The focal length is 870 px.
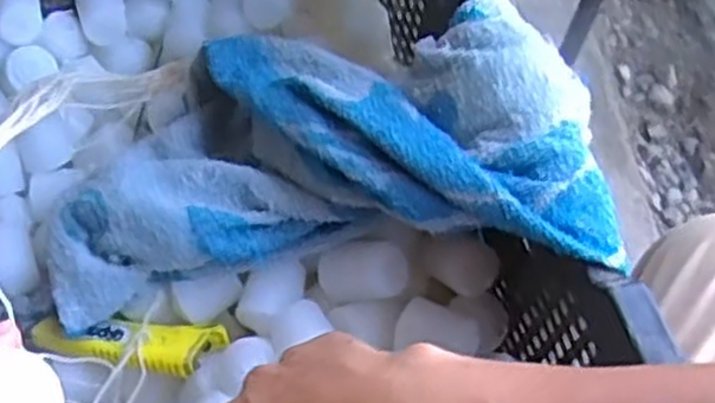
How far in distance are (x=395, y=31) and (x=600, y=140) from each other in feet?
2.058

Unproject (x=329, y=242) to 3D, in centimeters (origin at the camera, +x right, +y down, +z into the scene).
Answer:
(-1.7, 2.5, 54.0)

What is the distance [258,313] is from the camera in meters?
0.541

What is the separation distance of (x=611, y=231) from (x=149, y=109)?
0.377 meters

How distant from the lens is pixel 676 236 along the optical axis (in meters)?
0.603

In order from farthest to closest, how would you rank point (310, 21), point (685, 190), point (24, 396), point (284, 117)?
point (685, 190) > point (310, 21) > point (284, 117) > point (24, 396)

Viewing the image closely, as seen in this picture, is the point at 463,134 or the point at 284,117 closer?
the point at 463,134

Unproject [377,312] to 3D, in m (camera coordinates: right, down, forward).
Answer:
(0.012, 0.066, 0.527)

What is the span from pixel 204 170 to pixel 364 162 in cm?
12.3

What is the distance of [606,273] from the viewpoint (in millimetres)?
412

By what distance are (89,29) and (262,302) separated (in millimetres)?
298

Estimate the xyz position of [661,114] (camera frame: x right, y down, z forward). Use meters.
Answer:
(0.417, -0.120, 1.195)

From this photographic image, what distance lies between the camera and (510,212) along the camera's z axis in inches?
16.77

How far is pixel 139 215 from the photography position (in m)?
0.534

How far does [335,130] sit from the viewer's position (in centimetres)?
49.2

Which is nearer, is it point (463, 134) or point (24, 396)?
point (24, 396)

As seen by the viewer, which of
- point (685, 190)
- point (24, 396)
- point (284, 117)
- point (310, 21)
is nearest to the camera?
point (24, 396)

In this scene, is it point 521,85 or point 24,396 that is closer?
point 24,396

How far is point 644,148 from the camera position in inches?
46.04

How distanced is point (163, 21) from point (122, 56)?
0.044 metres

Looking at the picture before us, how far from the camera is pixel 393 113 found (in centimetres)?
47.7

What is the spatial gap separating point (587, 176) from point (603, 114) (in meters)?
0.795

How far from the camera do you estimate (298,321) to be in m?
0.527
